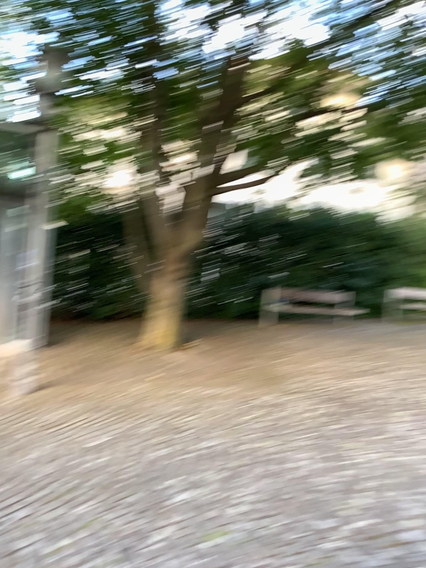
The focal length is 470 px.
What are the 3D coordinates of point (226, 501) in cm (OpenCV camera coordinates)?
(8, 121, 254)

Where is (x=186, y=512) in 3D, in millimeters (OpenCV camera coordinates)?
(-133, 1209, 2424)

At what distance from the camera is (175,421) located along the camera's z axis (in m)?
3.88

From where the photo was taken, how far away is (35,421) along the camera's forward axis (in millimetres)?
3855

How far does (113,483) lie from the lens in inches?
108

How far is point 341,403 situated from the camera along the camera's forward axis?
4.37 metres

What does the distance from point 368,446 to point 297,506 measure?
1071 mm

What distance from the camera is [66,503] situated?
8.18 ft

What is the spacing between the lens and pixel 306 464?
3031 millimetres

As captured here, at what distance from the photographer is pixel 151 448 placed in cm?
329

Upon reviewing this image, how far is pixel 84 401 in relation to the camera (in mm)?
4375

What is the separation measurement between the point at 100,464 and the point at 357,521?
1.59 metres

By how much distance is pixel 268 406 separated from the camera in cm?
434

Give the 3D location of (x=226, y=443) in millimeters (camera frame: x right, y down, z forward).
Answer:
(102, 1194, 3387)
